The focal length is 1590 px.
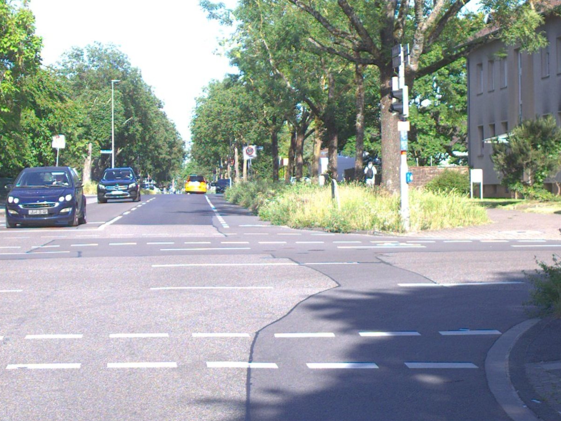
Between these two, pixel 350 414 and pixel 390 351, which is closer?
pixel 350 414

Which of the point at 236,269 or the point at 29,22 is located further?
the point at 29,22

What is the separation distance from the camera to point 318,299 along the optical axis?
669 inches

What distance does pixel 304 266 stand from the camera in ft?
72.9

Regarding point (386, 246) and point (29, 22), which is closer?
point (386, 246)

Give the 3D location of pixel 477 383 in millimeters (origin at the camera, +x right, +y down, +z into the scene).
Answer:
(1333, 1167, 10874)

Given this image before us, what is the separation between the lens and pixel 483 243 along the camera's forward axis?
28.3 m

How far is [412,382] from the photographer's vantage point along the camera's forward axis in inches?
427

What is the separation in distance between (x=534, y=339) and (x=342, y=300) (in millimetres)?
3967

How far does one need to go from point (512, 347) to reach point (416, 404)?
285 centimetres

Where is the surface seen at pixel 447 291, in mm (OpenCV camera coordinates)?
(1882, 911, 18048)

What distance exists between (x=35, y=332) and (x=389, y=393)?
437cm

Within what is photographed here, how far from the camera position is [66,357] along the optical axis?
12000 mm

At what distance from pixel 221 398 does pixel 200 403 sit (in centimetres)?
32

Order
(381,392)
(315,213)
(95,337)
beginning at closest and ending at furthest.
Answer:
(381,392), (95,337), (315,213)

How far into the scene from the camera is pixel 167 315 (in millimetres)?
15238

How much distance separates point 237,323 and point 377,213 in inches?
764

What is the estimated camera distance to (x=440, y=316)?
49.4 feet

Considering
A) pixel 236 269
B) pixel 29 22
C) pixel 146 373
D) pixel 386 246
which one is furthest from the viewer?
pixel 29 22

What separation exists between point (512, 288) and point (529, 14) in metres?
18.5

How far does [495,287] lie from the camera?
18736 mm

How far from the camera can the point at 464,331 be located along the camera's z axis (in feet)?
45.2

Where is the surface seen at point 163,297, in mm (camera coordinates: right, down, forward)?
(-1273, 940, 17242)
